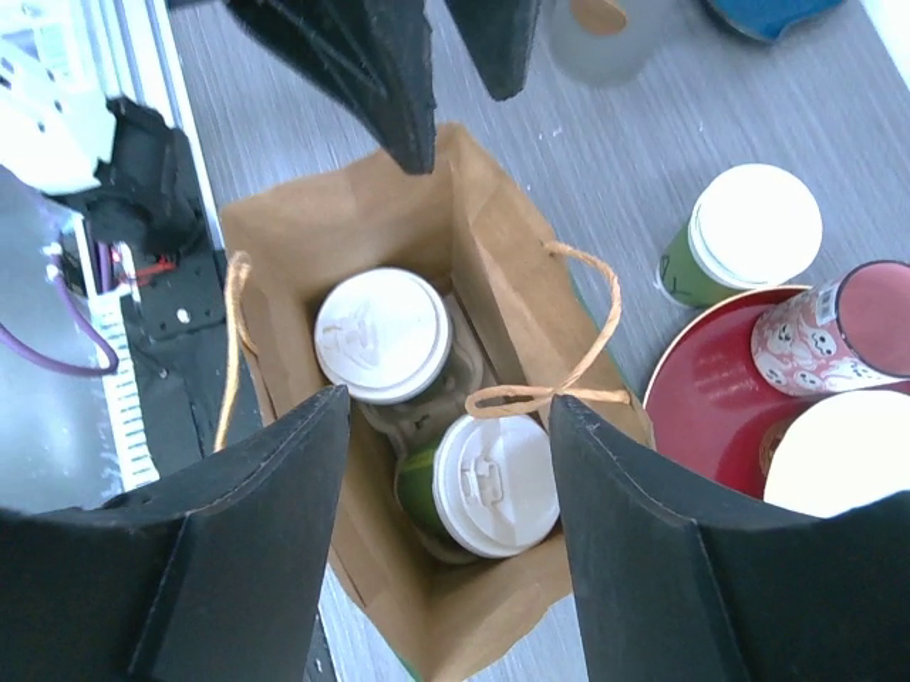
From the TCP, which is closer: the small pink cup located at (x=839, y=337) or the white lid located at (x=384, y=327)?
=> The white lid.
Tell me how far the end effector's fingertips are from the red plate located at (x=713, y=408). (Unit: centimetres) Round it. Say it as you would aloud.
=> Forty-one centimetres.
